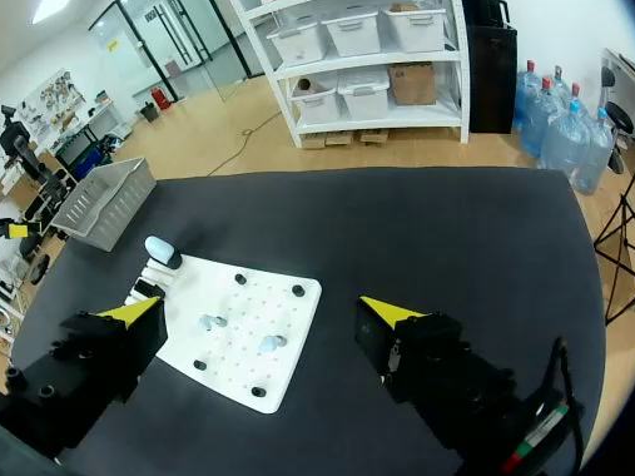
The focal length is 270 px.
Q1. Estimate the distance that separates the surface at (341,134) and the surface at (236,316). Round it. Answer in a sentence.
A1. The 3D distance between the surface at (341,134) and the surface at (236,316) comes to 162cm.

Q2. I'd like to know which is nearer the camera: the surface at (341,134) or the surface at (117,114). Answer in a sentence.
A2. Between the surface at (341,134) and the surface at (117,114), the lens is nearest to the surface at (341,134).

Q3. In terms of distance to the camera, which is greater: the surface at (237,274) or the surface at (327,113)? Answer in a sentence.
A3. As for the surface at (237,274) and the surface at (327,113), the farther away is the surface at (327,113).

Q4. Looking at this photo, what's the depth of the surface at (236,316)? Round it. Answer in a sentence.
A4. From the viewpoint of this photo, the surface at (236,316) is 30cm away.

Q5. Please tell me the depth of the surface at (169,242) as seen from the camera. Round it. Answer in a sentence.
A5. In this image, the depth of the surface at (169,242) is roughly 41cm.

